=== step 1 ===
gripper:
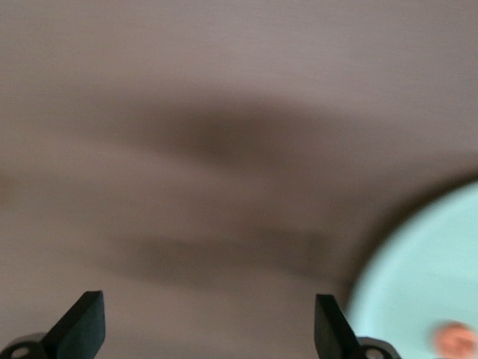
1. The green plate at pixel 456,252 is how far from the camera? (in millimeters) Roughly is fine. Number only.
214
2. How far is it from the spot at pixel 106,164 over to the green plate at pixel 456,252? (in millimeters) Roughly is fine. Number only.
217
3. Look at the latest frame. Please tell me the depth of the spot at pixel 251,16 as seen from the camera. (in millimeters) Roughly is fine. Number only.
191
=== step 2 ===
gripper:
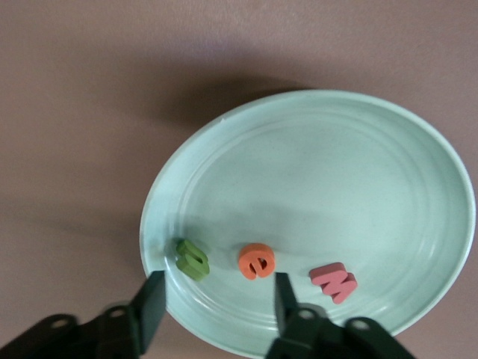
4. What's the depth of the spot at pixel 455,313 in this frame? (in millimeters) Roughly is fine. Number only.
230
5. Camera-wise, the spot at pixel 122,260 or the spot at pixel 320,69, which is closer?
spot at pixel 320,69
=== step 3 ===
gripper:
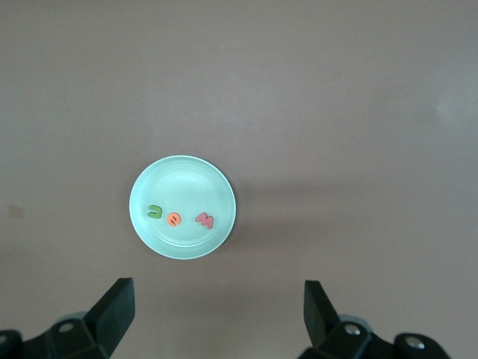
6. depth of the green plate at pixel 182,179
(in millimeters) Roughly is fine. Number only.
553
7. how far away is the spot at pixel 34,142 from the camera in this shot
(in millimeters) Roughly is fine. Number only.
548
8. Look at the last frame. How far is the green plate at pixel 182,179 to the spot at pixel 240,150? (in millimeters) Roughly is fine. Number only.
124
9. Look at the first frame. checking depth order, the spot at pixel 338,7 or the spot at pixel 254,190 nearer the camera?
spot at pixel 338,7
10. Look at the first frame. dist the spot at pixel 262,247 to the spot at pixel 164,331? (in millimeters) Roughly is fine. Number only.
94
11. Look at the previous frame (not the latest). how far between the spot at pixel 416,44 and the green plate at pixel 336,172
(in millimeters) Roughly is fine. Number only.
79
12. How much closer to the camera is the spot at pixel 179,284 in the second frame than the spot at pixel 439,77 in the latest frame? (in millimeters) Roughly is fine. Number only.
330
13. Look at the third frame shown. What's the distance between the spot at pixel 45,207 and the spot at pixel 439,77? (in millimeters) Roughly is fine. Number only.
792
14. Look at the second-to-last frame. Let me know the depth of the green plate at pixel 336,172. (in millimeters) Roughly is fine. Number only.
177
